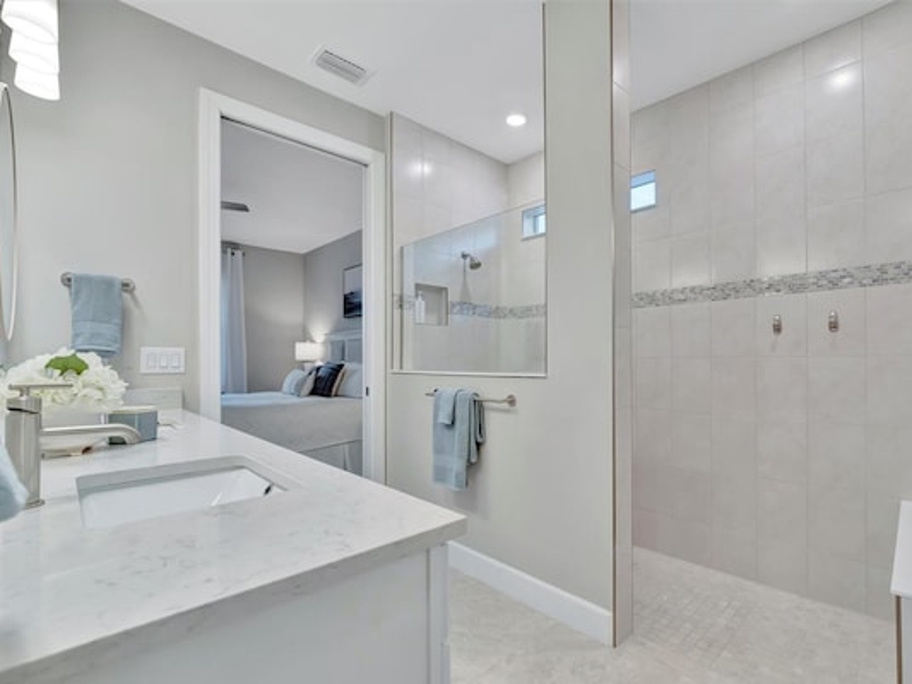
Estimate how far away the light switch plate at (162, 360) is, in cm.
213.7
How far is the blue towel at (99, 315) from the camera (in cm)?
191.7
